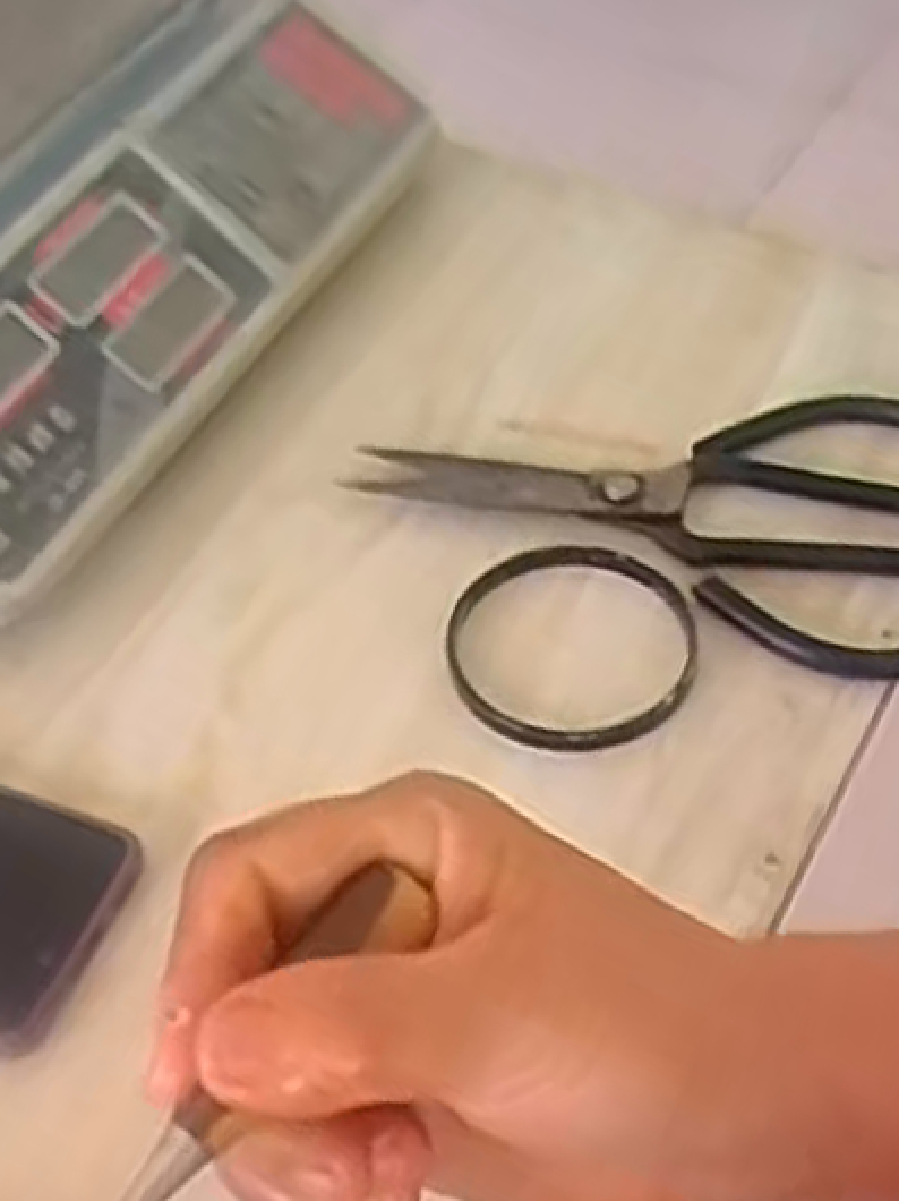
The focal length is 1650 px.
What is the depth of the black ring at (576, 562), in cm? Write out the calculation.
Edges: (443, 648), (698, 648)
Real size: about 8.6 cm
Size in pixels = 698 - 443 = 255 px
Distance from the camera = focal length * real size / size in pixels = 1650 * 8.6 / 255 = 55.6 cm
